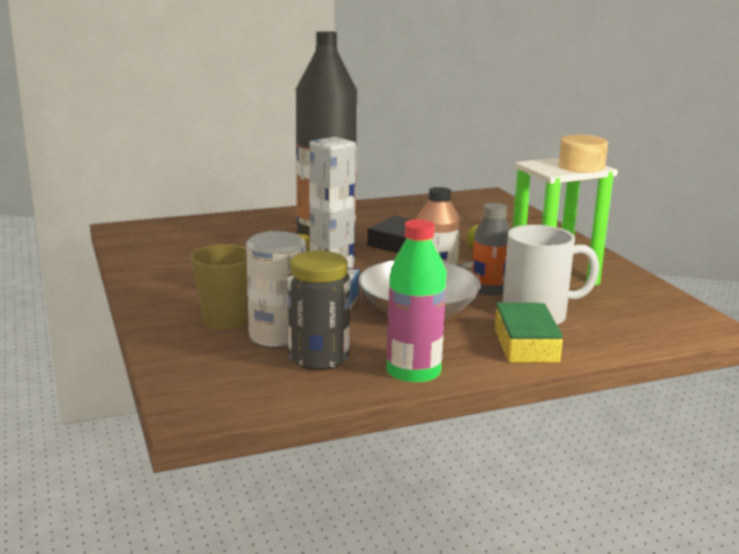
**Question:** Estimate depth: the cylinder at 582,154. (in centimetres)
**Answer:** The depth is 114.5 centimeters.

**Question:** How far off is the mug at 544,268 from whoever took this picture? (in centimetres)
**Answer:** The depth is 106.8 centimeters.

**Question:** Between the can at 270,285 and the bottle at 491,249, which is at greater depth?
**Answer:** The bottle sits farther back.

**Question:** Where along the depth axis is point 102,247, counting from the camera? (in centimetres)
**Answer:** Maybe 132.2 centimeters.

**Question:** Estimate depth: point 492,455. (in centimetres)
**Answer:** The depth is 236.7 centimeters.

